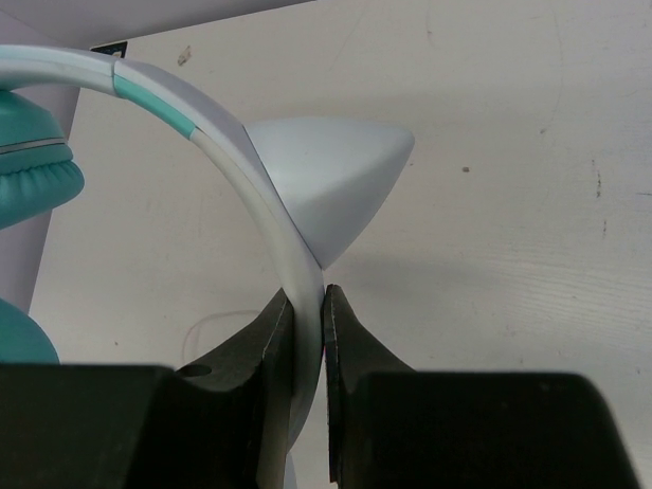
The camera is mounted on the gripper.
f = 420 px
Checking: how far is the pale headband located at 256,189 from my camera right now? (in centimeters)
11.2 centimeters
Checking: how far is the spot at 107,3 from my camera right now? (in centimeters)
63.4 centimeters
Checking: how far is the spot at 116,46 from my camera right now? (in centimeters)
72.7 centimeters
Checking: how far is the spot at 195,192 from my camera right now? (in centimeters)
57.4 centimeters
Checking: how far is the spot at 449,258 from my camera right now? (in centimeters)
39.4 centimeters
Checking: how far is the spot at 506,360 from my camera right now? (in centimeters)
35.6 centimeters
